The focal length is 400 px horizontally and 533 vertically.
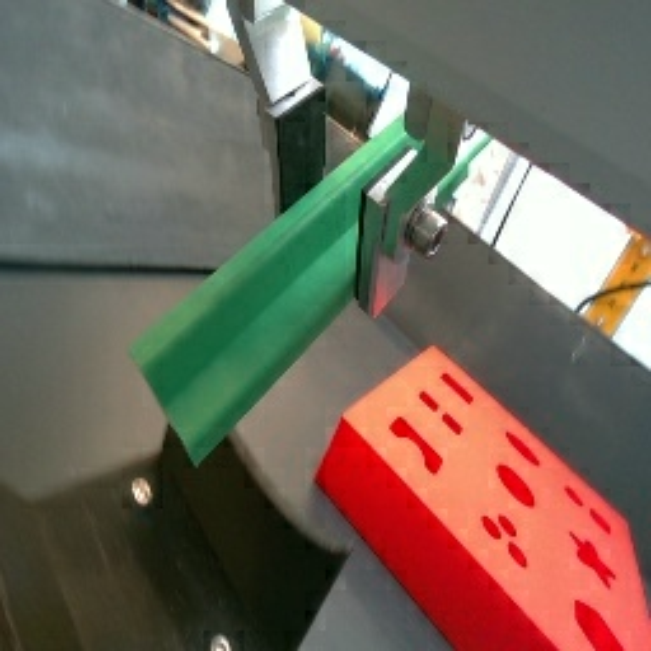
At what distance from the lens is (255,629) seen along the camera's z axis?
19.8 cm

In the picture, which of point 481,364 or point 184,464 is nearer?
point 184,464

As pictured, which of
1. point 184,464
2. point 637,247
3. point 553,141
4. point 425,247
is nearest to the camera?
point 553,141

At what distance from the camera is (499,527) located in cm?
27.7

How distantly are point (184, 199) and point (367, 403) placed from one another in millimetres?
258

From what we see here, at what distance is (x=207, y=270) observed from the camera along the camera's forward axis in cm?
43.9

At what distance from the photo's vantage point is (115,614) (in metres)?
0.174

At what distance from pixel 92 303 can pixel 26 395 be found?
0.094 m

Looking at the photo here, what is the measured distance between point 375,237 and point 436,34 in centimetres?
5.1

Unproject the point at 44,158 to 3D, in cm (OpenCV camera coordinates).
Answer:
(-22.4, -10.2, 32.1)

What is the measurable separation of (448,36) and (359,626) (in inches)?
9.51

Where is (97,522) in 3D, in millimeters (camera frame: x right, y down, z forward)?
(-110, 74, 197)

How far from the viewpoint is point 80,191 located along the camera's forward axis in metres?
0.340

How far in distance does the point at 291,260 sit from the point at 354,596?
19.0 centimetres

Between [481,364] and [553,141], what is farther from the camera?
[481,364]

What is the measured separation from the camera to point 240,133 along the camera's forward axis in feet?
1.648

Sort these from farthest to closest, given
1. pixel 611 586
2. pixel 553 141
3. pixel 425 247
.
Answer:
pixel 611 586, pixel 425 247, pixel 553 141

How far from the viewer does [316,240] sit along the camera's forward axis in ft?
0.432

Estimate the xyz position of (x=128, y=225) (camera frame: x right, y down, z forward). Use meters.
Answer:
(-0.178, -0.071, 0.370)

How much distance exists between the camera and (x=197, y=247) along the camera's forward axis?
0.427 meters

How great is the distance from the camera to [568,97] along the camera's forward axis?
5.6cm

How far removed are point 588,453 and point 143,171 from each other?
55.2 centimetres

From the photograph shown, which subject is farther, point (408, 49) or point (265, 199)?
point (265, 199)
